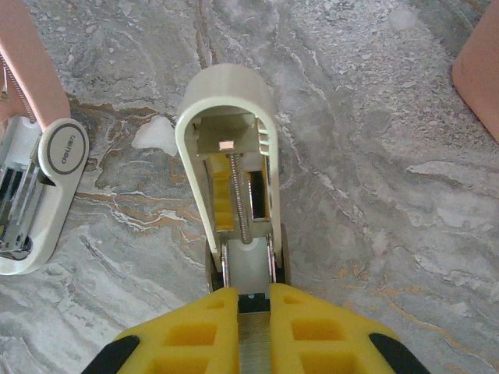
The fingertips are 1.0 inches off the work surface.
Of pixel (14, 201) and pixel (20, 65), pixel (20, 65) is higher.
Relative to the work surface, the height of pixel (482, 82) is 0.7 inches.
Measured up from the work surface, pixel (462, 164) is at 0.0 inches.
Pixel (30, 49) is 1.7 inches above the work surface.
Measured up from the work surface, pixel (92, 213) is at 0.0 inches.
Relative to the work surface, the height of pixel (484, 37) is 1.1 inches.
